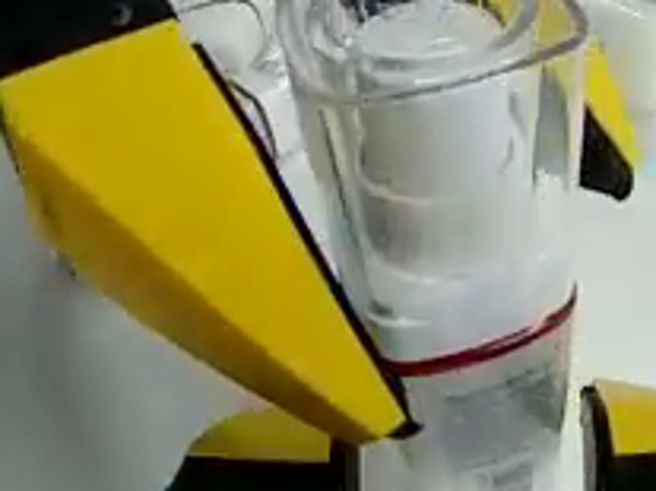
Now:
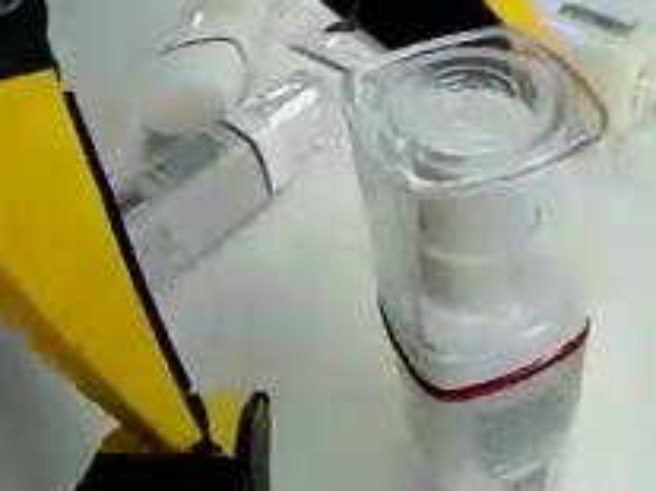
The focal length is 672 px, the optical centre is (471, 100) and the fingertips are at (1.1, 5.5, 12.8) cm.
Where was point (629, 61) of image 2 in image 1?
out of view
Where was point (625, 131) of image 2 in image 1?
[654, 107]
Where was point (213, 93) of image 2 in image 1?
[229, 52]
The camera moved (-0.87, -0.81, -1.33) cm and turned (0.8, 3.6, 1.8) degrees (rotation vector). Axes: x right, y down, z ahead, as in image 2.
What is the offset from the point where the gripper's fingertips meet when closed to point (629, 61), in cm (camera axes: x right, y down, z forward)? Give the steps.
Same point in image 1: out of view, so can't triangulate
Depth by eye: about 23.7 cm
Right of the camera = (x - centre x) * depth / focal length = (629 - 471) * 23.7 / 672 = 5.6 cm
Down from the camera = (y - centre y) * depth / focal length = (61 - 100) * 23.7 / 672 = -1.4 cm
From the fingertips = (right, down, depth) - fingertips = (5.6, -1.4, 23.7) - (1.1, 5.5, 12.8) = (4.5, -6.9, 10.9) cm
Would the fingertips close on that exact spot? no
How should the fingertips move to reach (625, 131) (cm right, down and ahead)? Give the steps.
Same point in image 1: (654, 107)
Lens distortion: small
With the camera's turn undone = (654, 107) rotated by (-0.8, -3.6, -1.8) degrees = (610, 111)
Parallax in y = 111 - 131 = -20 px
Pixels from centre = 111 - 100 = 11 px
Depth = (focal length * move down - pixels from centre * move ahead) / parallax = (672 * (-0.81) - 11 * (-1.33)) / (-20) = (-544.32 - (-14.63)) / (-20) = -529.69 / (-20) = 26.5 cm
Right of the camera: about 6.2 cm
Down from the camera: about 1.2 cm
From the fingertips = (right, down, depth) - fingertips = (6.2, 1.2, 26.5) - (1.1, 5.5, 12.8) = (5.1, -4.3, 13.7) cm
Would the fingertips close on that exact spot? no
